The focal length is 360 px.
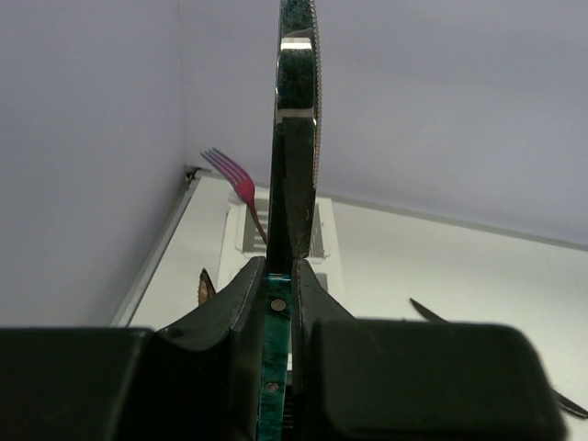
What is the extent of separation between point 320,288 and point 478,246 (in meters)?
0.536

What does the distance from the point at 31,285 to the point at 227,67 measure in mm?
364

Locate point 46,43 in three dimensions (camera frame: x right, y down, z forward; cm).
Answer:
(-16.7, -12.5, 24.2)

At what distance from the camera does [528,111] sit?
0.486 meters

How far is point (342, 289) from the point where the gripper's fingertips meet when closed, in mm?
162

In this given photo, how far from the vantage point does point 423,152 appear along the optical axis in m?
0.547

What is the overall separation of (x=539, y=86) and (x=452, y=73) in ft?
0.378

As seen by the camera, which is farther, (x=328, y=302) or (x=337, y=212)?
(x=337, y=212)

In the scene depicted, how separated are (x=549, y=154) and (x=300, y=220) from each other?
0.564 metres

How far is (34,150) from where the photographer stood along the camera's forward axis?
25.0 centimetres

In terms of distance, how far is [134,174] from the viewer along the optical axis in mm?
418

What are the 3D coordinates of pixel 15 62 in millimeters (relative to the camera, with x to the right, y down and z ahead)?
(-171, -101, 220)

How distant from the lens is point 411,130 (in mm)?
526

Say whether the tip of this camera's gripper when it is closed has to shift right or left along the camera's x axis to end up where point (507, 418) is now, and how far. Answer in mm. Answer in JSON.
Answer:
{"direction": "right", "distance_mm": 23}

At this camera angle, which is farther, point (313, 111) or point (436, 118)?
point (436, 118)

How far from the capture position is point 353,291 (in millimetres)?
463

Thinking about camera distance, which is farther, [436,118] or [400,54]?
[436,118]

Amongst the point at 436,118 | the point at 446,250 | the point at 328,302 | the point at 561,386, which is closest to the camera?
the point at 328,302

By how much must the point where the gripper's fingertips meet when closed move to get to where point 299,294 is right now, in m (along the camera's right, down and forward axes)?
(0.008, 0.002, -0.048)

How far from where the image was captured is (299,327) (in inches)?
3.04

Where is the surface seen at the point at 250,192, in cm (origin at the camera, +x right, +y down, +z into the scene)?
(-3.9, -3.3, 35.3)

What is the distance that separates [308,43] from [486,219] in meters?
0.612

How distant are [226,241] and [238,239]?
1.1 cm

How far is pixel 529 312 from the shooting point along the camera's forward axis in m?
0.480

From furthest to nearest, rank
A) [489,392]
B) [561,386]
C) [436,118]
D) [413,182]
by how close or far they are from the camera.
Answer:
[413,182] → [436,118] → [561,386] → [489,392]

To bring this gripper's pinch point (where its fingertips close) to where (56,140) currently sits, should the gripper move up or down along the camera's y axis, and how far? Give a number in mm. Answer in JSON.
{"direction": "up", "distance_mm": 82}

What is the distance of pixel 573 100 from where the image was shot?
469mm
